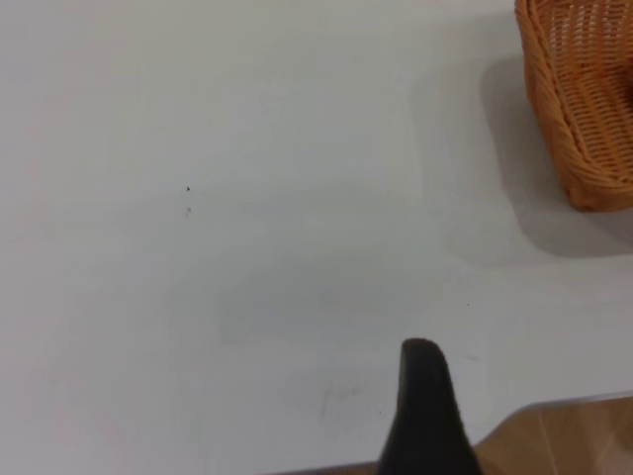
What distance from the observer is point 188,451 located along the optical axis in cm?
40.1

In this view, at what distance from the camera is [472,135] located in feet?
1.679

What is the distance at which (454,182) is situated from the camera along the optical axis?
1.610 ft

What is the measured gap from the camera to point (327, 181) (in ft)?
1.620

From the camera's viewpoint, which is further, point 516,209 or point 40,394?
point 516,209

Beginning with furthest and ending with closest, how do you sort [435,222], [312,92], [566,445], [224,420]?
[566,445] > [312,92] > [435,222] > [224,420]

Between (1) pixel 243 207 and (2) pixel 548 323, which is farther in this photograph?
(1) pixel 243 207

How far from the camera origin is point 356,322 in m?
0.436

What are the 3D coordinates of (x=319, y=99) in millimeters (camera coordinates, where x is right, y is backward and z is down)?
(-3, -533, -128)

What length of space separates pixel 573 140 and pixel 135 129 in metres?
0.348

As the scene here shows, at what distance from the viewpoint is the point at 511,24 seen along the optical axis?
56.7 centimetres

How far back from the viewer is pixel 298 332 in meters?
0.435

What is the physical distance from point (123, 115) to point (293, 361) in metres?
0.268

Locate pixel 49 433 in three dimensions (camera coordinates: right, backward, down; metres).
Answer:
(-0.183, -0.410, 0.127)

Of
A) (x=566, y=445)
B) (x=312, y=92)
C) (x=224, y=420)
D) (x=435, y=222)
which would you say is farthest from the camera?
(x=566, y=445)

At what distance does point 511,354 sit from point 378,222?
0.455 feet

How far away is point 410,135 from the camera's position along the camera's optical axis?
0.514 metres

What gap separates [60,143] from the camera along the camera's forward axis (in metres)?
0.516

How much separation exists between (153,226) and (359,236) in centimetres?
16.2

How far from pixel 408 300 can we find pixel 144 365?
194 mm

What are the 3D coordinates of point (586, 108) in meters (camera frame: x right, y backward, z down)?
(0.216, -0.503, -0.112)

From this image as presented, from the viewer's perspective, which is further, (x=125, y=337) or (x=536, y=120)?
(x=536, y=120)

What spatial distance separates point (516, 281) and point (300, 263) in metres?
0.161
